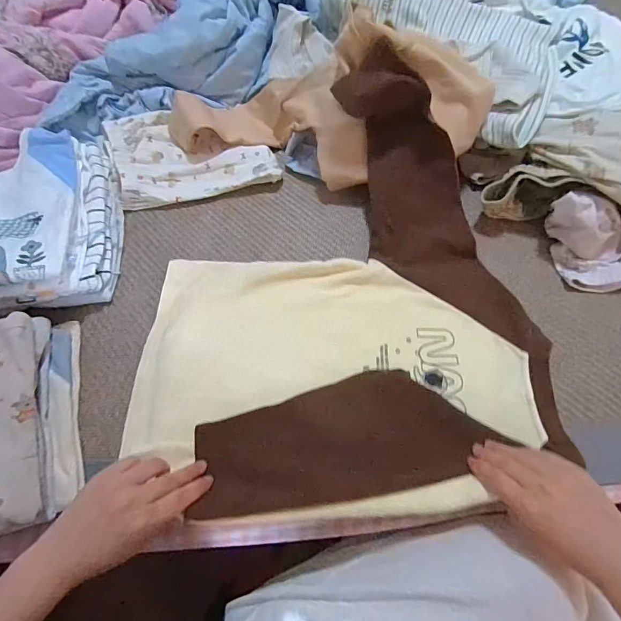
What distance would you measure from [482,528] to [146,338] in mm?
428

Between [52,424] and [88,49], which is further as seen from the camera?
[88,49]

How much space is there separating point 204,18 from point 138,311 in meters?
0.475

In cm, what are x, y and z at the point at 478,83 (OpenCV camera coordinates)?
(22.8, -30.9, 50.5)

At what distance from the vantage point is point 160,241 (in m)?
0.585

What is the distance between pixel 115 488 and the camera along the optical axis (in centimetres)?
38.1

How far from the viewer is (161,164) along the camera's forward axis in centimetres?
61.9

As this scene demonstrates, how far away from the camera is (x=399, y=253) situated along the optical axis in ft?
1.741

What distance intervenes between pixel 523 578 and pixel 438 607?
0.077 metres

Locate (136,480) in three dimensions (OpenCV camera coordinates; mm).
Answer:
(-160, 154, 387)

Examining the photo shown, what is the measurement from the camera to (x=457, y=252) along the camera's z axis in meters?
0.513

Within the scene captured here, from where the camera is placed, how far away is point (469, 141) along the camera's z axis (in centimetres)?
52.4

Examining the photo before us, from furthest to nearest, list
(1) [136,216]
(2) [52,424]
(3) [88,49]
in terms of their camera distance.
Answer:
(3) [88,49] > (1) [136,216] > (2) [52,424]

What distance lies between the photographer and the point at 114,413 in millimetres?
472

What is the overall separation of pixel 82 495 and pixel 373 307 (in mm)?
356

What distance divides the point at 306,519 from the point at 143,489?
0.164 m

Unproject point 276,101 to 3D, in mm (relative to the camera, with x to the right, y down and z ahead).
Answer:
(-55, -348, 628)

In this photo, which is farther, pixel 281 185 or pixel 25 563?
pixel 281 185

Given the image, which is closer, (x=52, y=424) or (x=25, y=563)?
(x=25, y=563)

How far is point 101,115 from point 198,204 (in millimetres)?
229

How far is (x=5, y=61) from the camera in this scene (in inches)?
22.93

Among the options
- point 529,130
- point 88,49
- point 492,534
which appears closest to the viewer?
point 492,534

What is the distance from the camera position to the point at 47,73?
65.9 centimetres
